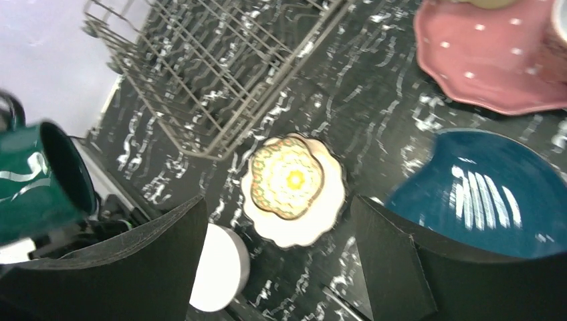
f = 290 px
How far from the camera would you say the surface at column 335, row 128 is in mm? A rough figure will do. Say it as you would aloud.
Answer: Three hundred seventy-five millimetres.
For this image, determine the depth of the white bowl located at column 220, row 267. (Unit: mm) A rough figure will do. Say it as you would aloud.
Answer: Three hundred sixty-seven millimetres.
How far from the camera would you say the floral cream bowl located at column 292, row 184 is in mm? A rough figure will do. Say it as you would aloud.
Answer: Three hundred seventy-three millimetres.
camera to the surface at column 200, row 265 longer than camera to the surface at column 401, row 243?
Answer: Yes.
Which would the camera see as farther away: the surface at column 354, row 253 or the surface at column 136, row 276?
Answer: The surface at column 354, row 253.
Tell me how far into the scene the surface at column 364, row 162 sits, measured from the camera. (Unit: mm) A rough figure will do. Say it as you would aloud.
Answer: Three hundred fifty-three millimetres.
